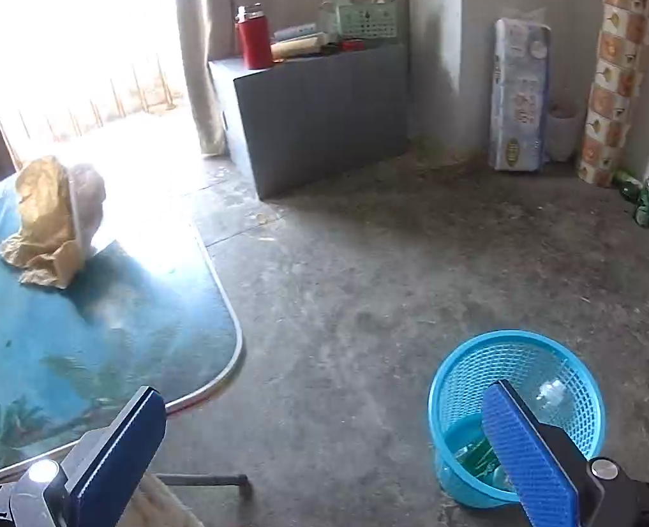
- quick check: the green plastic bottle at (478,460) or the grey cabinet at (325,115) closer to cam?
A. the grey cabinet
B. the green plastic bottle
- B.
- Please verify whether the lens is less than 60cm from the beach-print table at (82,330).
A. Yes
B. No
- A.
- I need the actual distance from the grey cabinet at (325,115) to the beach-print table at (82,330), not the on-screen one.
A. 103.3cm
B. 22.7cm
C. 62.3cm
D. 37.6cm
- A.
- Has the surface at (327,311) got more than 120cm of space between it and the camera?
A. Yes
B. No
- B.
